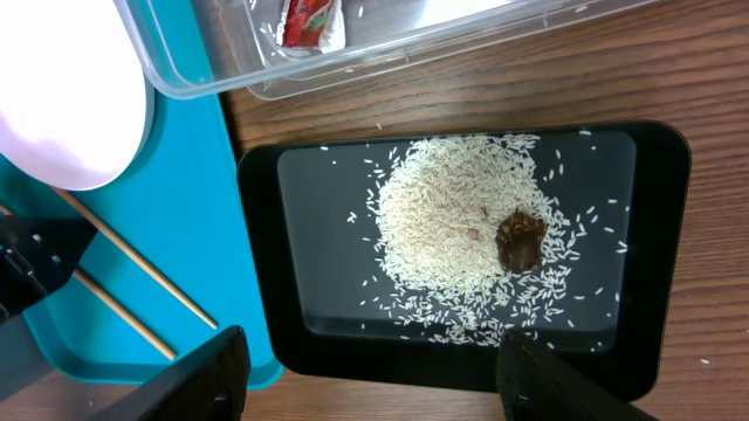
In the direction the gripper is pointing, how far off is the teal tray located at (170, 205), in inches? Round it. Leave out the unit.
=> 9
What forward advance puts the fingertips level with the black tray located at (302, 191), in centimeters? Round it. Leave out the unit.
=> 20
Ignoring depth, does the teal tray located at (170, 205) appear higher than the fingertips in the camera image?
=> yes
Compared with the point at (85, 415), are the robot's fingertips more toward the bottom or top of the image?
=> top
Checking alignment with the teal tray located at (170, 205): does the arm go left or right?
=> left
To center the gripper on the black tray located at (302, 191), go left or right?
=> left
